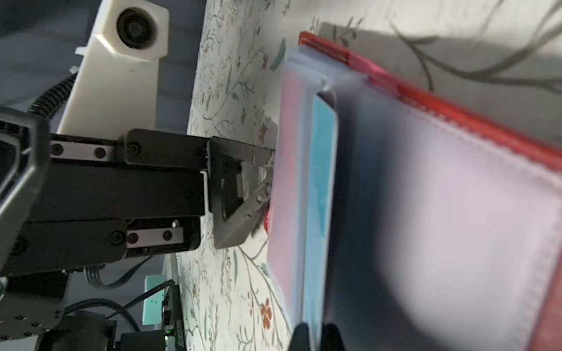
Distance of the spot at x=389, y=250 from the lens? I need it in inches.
Estimated at 3.7 inches.

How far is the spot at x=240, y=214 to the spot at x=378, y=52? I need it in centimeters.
Around 11.7 centimeters.

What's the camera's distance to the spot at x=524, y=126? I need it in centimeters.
About 6.8 centimeters from the camera.

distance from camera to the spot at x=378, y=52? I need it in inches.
About 4.7 inches from the camera.

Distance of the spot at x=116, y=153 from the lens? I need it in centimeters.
About 20.7 centimeters from the camera.

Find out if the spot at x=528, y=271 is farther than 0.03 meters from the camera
yes

